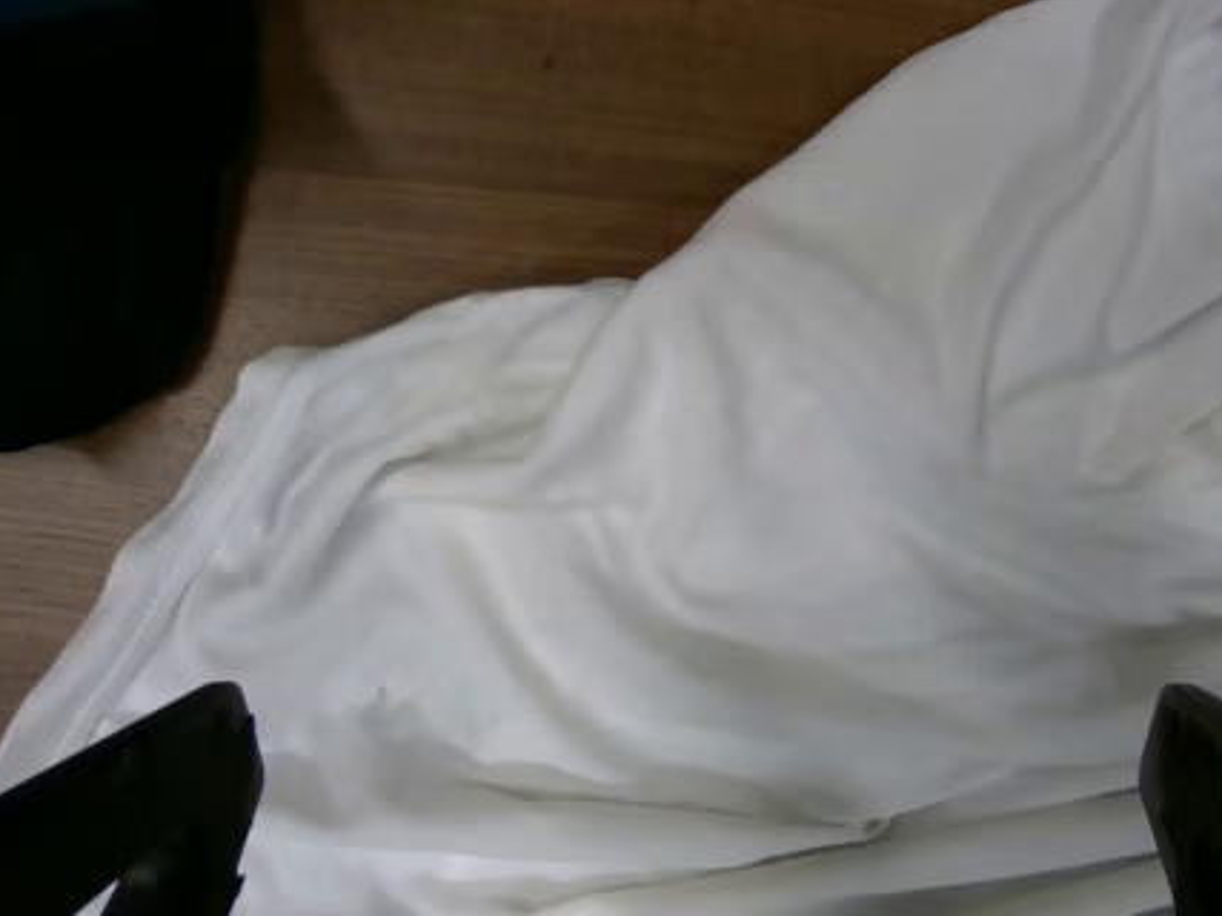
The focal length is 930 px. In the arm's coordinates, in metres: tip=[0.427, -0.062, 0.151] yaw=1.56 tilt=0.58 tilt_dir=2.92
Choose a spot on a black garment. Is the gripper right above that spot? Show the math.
Black garment: pixel (4, 281)
Spot straight below the gripper: (620, 589)
Error right in the picture ≈ -0.142 m
Error up in the picture ≈ 0.071 m
Picture right, in the arm's axes = (cos(yaw), sin(yaw)) = (cos(1.56), sin(1.56)) = (0.011, 1.000)
Picture up, in the arm's axes = (-sin(yaw), cos(yaw)) = (-1.000, 0.011)
Move = error right * picture right + error up * picture up = -0.142 * (0.011, 1.000) + 0.071 * (-1.000, 0.011) = (-0.073, -0.141) m
Goal = tip + move = (0.427, -0.062) + (-0.073, -0.141) = (0.354, -0.203) m
Distance to move = sqrt((-0.073)^2 + (-0.141)^2) = 0.159 m
Lined up (within 0.02 m)? 0.159 >= 0.02, so no
